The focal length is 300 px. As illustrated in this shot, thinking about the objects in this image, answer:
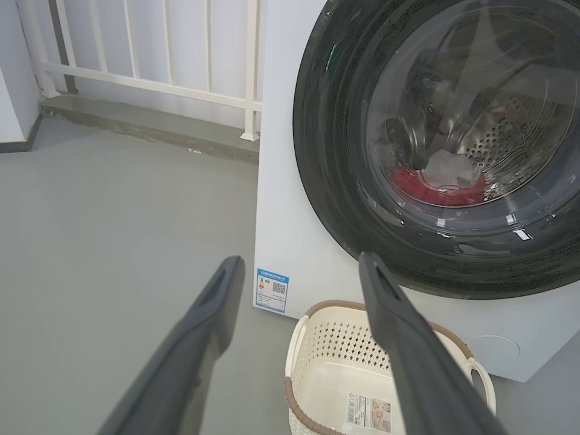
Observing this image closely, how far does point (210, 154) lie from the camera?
120.4cm

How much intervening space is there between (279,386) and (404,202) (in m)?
0.378

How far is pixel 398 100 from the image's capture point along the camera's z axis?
371mm

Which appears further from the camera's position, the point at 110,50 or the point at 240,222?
the point at 110,50

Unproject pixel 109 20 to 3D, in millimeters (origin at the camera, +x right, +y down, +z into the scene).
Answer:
(-665, -728, 1078)

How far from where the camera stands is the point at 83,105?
1.300 meters

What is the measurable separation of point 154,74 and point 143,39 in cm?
12.3

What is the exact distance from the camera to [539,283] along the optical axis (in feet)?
1.182

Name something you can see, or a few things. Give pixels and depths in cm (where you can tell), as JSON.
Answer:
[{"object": "clothes", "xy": [437, 188]}, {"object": "shut washing machine door", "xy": [341, 150], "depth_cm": 37.7}]

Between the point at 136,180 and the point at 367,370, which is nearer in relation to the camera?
the point at 367,370

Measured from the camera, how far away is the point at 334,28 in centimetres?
29.2

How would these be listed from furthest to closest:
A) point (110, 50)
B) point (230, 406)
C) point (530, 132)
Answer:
point (110, 50)
point (230, 406)
point (530, 132)

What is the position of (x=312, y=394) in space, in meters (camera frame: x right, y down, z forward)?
(0.040, 0.306, 0.511)

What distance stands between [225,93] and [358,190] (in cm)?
90.1

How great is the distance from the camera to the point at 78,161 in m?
1.114

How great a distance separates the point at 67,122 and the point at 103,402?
4.509 ft

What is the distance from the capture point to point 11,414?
0.442 metres

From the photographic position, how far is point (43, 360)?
20.29 inches
